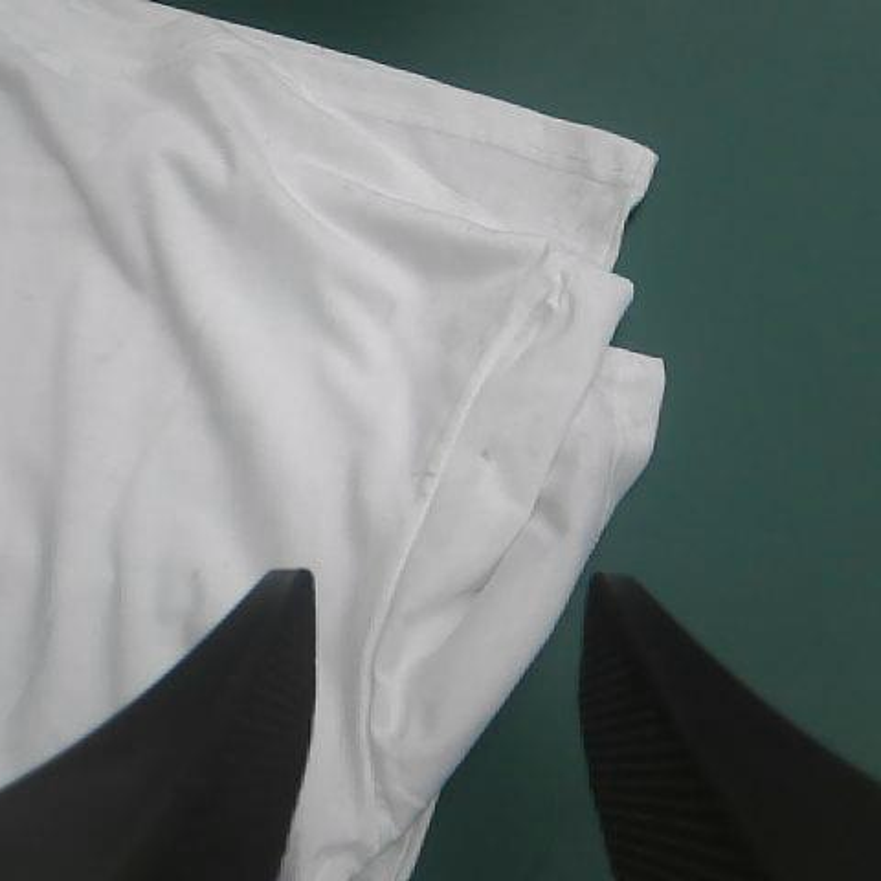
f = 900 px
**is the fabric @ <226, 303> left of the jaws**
yes

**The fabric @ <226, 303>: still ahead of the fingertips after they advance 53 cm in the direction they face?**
no

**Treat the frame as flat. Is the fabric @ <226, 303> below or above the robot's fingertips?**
above

